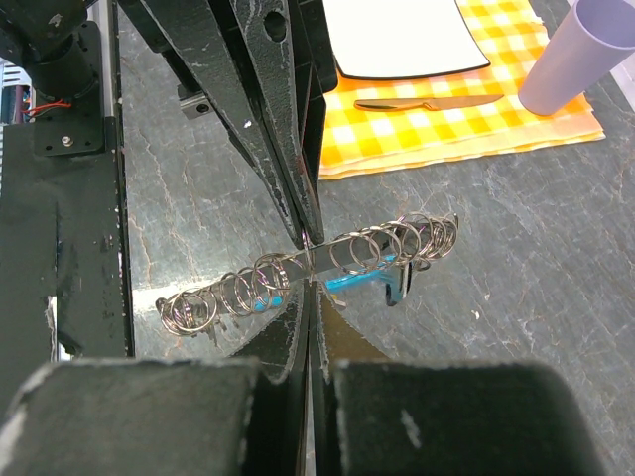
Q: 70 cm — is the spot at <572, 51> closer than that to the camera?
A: Yes.
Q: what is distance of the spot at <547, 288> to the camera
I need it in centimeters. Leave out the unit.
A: 43.9
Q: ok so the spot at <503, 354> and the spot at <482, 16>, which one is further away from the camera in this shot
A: spot at <482, 16>
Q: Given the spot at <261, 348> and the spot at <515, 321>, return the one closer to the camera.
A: spot at <261, 348>
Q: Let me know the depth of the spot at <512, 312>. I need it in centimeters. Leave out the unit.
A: 42.4
